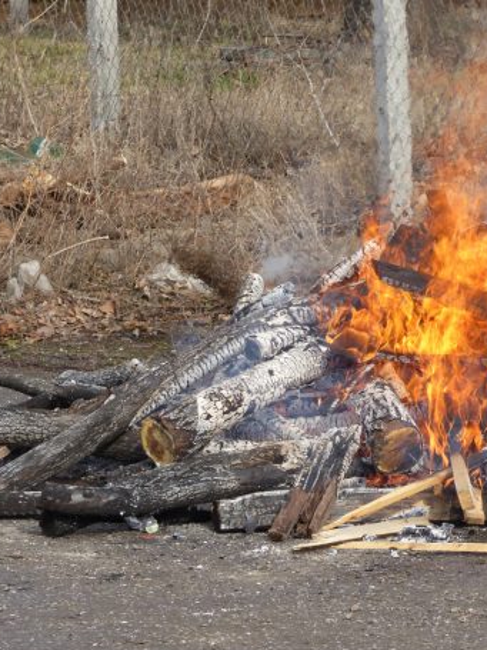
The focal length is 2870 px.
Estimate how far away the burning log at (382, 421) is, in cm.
1110.2
